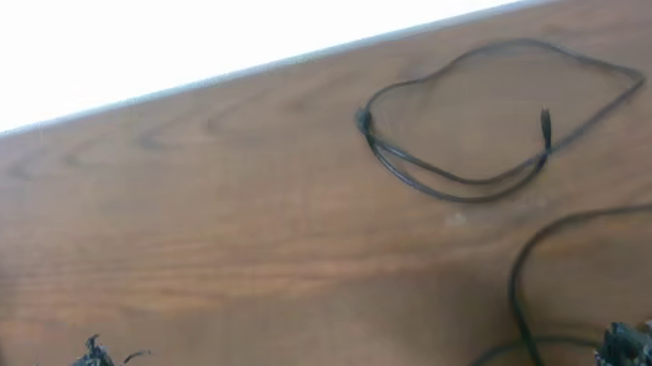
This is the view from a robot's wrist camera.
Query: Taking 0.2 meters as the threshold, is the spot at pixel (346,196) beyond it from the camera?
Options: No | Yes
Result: Yes
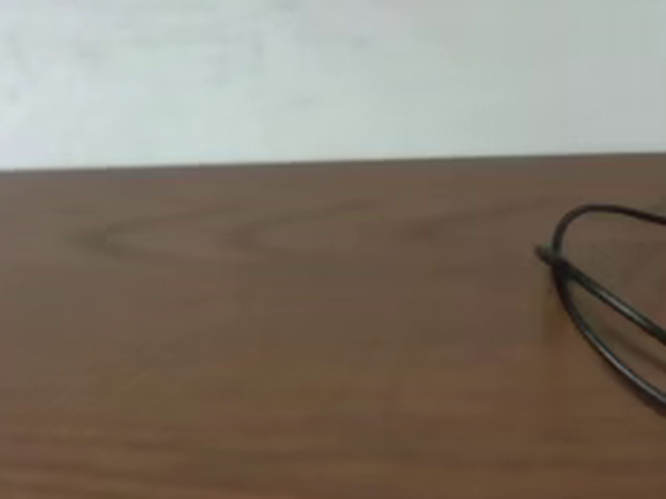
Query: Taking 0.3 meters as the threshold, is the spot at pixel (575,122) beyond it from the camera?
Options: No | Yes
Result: Yes
